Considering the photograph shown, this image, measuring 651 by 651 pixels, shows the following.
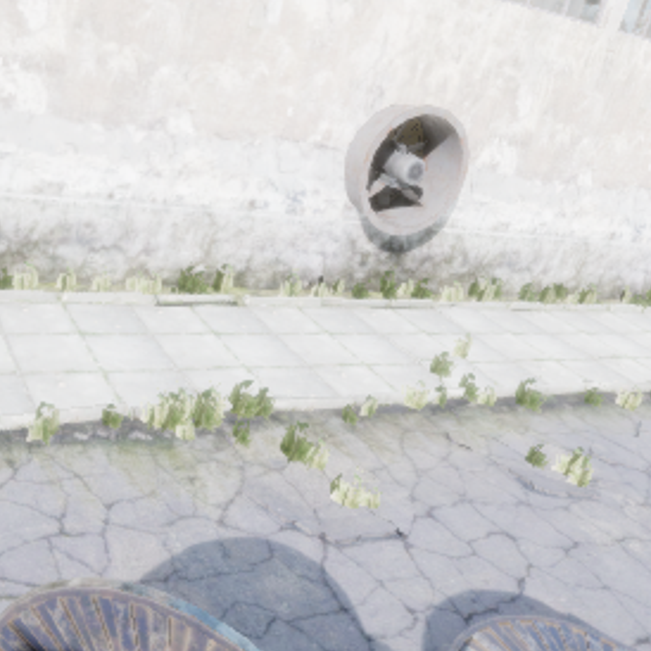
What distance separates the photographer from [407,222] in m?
13.6

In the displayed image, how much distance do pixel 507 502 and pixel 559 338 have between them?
21.6 ft

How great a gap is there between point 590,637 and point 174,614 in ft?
12.1

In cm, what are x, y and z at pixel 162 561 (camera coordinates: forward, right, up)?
(638, -140, -198)

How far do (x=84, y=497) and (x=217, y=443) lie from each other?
182 cm

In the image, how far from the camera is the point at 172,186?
11317 millimetres

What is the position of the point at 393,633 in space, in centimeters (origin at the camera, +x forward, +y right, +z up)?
(649, 49, -248)

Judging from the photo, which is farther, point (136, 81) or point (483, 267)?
point (483, 267)

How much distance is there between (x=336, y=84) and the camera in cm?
1209

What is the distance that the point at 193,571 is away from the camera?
639 centimetres

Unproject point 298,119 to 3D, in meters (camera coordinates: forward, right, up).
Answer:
(12.00, -0.50, 3.29)

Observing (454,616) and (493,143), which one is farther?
(493,143)

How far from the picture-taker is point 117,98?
1025cm

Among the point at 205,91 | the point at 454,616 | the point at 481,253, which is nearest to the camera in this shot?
the point at 454,616

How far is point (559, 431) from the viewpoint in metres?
11.0

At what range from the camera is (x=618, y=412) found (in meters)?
12.3

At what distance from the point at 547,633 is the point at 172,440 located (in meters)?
4.05

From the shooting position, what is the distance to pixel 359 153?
1253 centimetres

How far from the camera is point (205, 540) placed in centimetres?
679

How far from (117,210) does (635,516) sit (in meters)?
7.79

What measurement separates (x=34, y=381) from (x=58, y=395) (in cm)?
38

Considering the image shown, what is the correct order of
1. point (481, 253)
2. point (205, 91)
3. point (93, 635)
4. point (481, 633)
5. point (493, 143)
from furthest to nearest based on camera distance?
point (481, 253)
point (493, 143)
point (205, 91)
point (481, 633)
point (93, 635)

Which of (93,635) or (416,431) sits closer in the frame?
(93,635)
